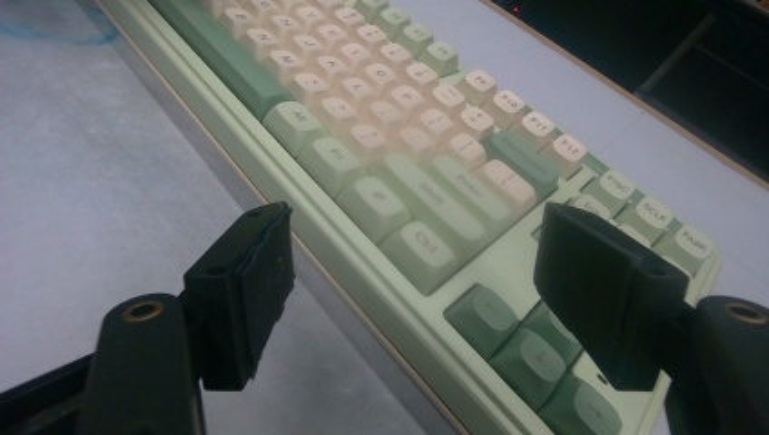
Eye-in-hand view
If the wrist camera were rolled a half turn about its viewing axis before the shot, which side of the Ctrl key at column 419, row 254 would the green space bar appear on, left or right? right
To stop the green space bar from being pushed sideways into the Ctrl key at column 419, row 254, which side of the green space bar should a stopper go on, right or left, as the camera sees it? right
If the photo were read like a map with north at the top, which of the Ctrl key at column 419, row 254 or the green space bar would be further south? the Ctrl key
